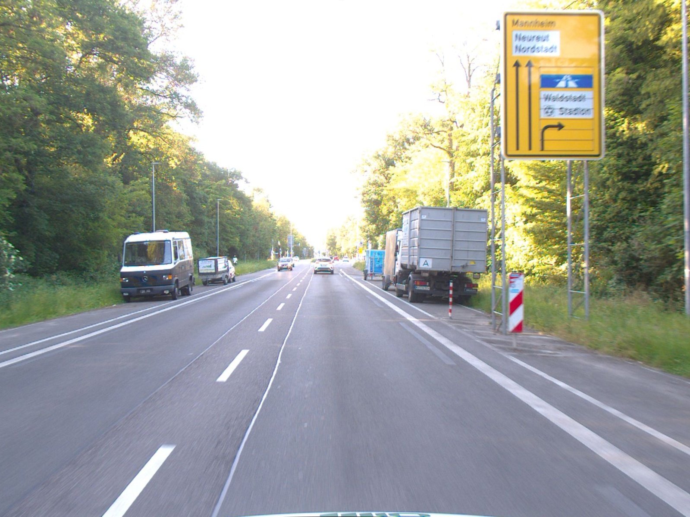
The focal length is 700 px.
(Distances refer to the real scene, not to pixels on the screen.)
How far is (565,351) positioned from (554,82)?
548 cm

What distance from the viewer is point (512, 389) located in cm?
829

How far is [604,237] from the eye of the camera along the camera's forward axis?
24143 millimetres

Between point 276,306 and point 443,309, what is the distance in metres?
5.22

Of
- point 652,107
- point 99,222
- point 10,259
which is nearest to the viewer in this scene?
point 652,107

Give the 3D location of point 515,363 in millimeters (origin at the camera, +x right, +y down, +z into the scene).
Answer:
(2542, 1490, 10383)

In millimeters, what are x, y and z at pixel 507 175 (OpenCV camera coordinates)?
(9263, -4506, 39825)

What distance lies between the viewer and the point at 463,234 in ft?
76.6

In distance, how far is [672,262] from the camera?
22371mm

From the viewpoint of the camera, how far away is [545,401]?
7609 millimetres

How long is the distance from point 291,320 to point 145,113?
40719 millimetres

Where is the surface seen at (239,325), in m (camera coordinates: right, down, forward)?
(-2.37, 1.45, 15.68)

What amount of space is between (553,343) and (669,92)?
12.3 meters

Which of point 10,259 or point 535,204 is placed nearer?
point 10,259

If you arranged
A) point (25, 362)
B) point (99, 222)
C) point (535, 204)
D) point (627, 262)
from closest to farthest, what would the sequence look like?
point (25, 362) → point (627, 262) → point (535, 204) → point (99, 222)

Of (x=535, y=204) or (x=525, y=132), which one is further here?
(x=535, y=204)

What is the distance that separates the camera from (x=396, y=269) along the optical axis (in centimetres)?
3250

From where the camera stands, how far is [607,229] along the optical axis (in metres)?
24.1

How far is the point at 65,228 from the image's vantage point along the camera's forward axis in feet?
126

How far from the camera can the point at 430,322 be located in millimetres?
16824

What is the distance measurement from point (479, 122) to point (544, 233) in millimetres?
9472

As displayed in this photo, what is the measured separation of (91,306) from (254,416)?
18.8 metres

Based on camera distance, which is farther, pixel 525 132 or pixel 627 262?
pixel 627 262
